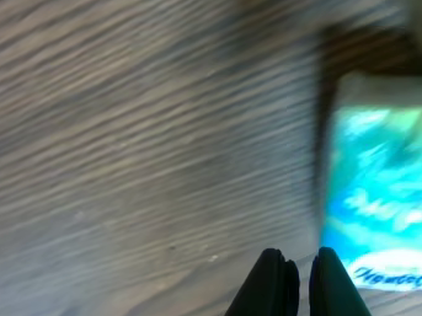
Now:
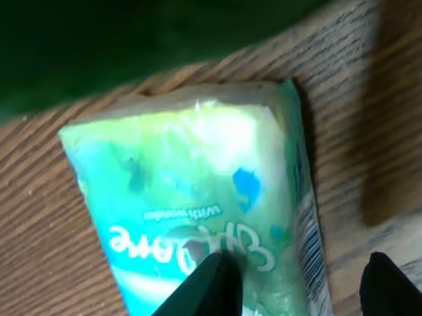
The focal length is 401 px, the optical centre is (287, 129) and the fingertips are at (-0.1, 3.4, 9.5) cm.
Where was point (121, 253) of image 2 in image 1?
[350, 209]
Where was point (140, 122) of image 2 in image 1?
[416, 113]
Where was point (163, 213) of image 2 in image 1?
[408, 184]
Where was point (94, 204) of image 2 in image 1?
[346, 169]
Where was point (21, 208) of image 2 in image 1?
[173, 154]
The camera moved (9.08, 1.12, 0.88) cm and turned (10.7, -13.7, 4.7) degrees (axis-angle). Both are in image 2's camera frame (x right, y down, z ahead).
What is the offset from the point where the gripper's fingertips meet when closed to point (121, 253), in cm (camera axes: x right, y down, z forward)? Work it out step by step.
In image 1: (350, 209)
Lens distortion: small
With the camera's turn undone = (350, 209) rotated by (-10.7, 13.7, -4.7) degrees = (472, 290)
Parallax in x = 472 - 121 = 351 px
Pixels from centre = 472 - 287 = 185 px
Depth = (focal length · move right - pixels from centre · move ahead) / parallax = (401 · 9.08 - 185 · 0.88) / 351 = (3641.08 - 162.8) / 351 = 3478.28 / 351 = 9.9 cm
Right of the camera = (x - centre x) · depth / focal length = (121 - 287) · 9.9 / 401 = -4.1 cm
Down from the camera = (y - centre y) · depth / focal length = (253 - 129) · 9.9 / 401 = 3.1 cm
Offset = (right, down, depth) - fingertips = (-4.1, 3.1, 9.9) - (-0.1, 3.4, 9.5) = (-4.0, -0.3, 0.4) cm
Would closing now pinch that exact spot? maybe
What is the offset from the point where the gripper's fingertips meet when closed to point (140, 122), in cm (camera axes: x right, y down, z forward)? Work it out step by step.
In image 1: (416, 113)
Lens distortion: small
With the camera's turn undone = (416, 113) rotated by (-10.7, 13.7, -4.7) degrees = (536, 175)
Parallax in x = 536 - 140 = 396 px
Pixels from centre = 536 - 287 = 249 px
Depth = (focal length · move right - pixels from centre · move ahead) / parallax = (401 · 9.08 - 249 · 0.88) / 396 = (3641.08 - 219.12) / 396 = 3421.96 / 396 = 8.6 cm
Right of the camera = (x - centre x) · depth / focal length = (140 - 287) · 8.6 / 401 = -3.2 cm
Down from the camera = (y - centre y) · depth / focal length = (122 - 129) · 8.6 / 401 = -0.2 cm
Offset = (right, down, depth) - fingertips = (-3.2, -0.2, 8.6) - (-0.1, 3.4, 9.5) = (-3.1, -3.6, -0.9) cm
Would closing now pinch that exact spot? no
